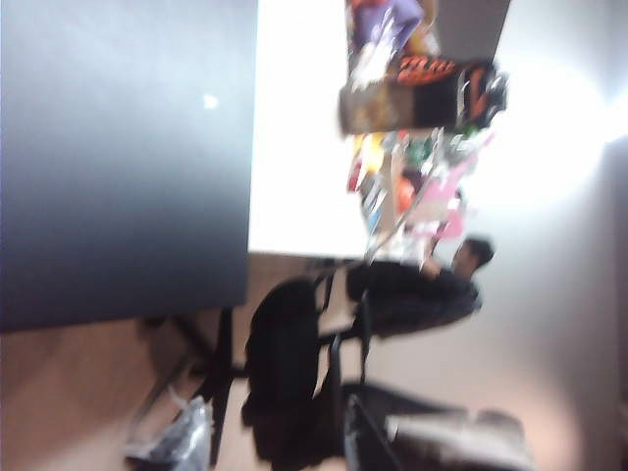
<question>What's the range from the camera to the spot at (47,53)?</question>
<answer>5 inches.</answer>
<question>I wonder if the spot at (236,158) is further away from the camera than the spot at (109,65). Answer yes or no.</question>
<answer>Yes.</answer>
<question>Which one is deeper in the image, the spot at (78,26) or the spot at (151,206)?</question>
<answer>The spot at (151,206).</answer>
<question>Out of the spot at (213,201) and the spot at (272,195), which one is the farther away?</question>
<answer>The spot at (272,195).</answer>
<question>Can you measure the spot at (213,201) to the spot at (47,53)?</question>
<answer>4 inches.</answer>
